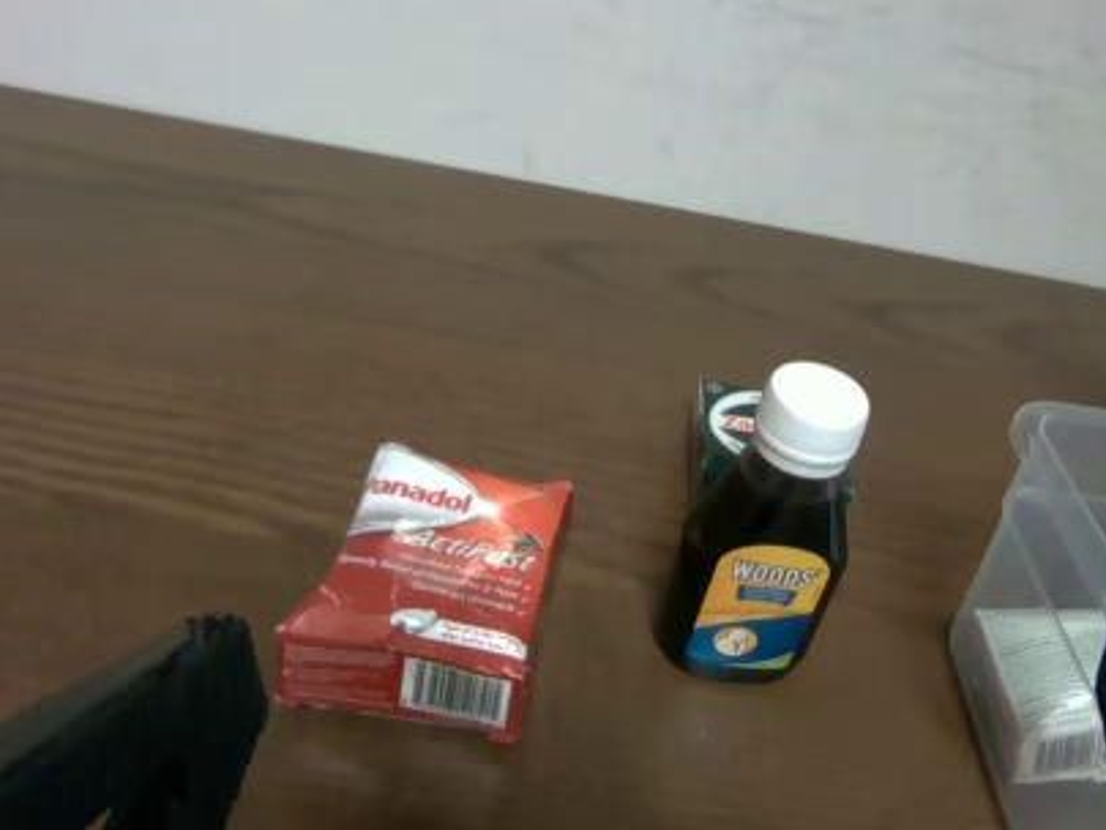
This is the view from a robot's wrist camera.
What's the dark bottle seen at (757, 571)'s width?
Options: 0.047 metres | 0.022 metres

0.047 metres

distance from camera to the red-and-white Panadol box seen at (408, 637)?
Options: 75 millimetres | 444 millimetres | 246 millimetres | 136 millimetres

246 millimetres

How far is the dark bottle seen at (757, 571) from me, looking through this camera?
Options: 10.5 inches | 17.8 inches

10.5 inches

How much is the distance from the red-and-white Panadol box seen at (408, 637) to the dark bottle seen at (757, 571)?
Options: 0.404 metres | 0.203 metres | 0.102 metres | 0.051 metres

0.102 metres

